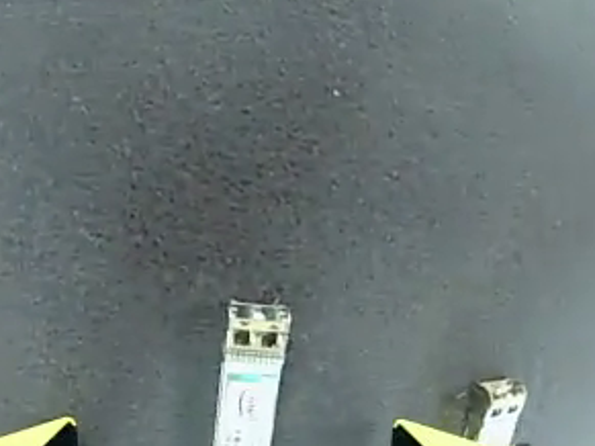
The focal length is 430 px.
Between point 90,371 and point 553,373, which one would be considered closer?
point 90,371

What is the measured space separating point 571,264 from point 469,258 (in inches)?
1.78

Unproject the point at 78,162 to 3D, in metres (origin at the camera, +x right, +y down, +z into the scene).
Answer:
(-0.052, -0.016, 0.093)

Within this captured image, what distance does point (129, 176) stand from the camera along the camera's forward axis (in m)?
0.096

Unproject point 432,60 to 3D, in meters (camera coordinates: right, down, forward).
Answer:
(0.039, -0.046, 0.111)

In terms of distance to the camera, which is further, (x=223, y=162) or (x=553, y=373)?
(x=553, y=373)

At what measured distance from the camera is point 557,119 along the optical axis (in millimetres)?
121

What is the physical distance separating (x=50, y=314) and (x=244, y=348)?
0.050 meters

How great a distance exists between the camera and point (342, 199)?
0.349 feet

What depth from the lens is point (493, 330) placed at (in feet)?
0.383

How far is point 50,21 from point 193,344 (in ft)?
0.304

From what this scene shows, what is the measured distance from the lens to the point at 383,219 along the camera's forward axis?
109 mm

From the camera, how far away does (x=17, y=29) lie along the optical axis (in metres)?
0.088

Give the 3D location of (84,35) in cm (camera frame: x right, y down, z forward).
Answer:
(-5.2, -4.9, 9.3)

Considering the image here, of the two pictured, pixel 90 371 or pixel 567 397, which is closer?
pixel 90 371

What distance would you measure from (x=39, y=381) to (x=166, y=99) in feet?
0.261

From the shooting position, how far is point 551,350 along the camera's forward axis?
0.402 feet

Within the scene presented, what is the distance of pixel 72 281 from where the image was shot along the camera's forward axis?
9.3 cm

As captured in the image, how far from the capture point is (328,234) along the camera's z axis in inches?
4.16

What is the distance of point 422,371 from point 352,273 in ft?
0.118

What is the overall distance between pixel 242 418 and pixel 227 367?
1.4 centimetres
